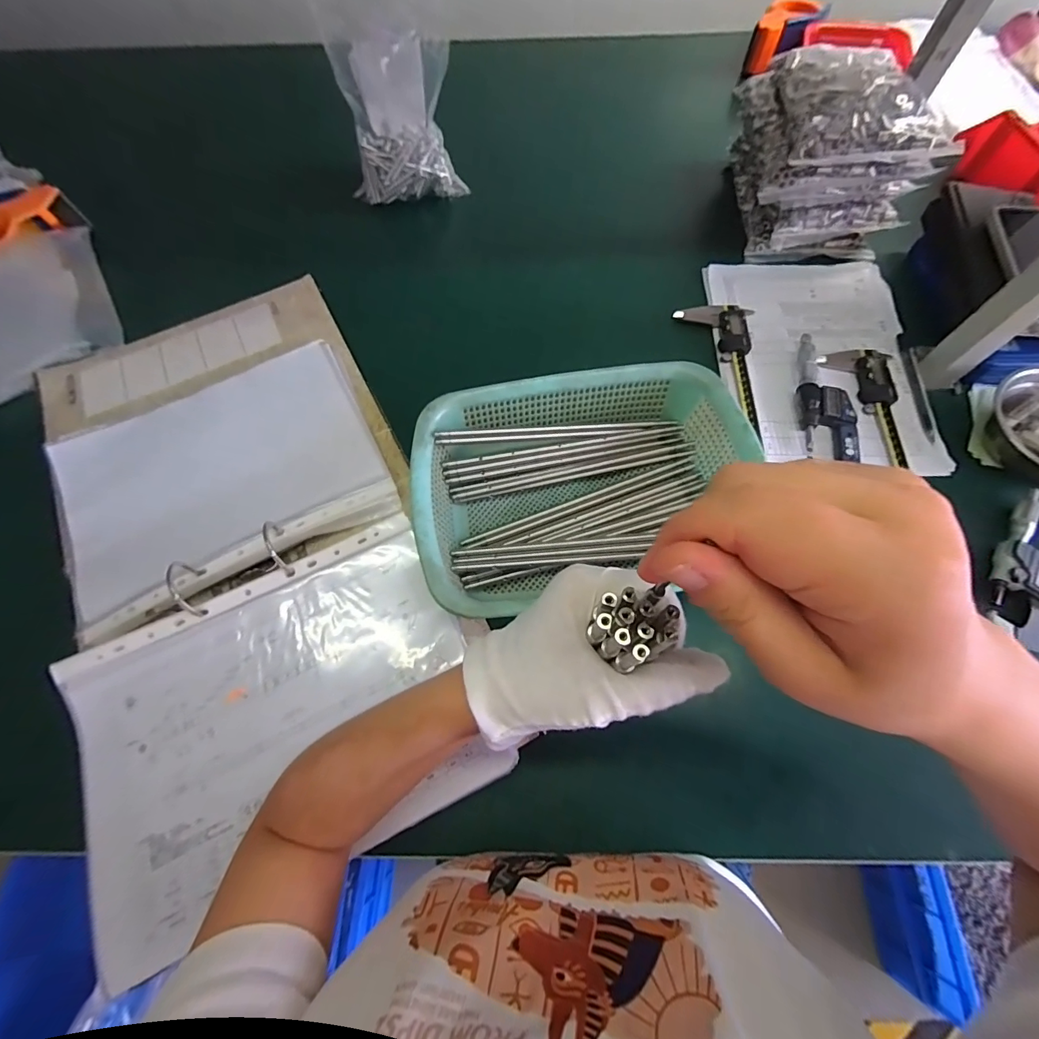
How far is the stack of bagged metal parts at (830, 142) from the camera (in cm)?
55.3
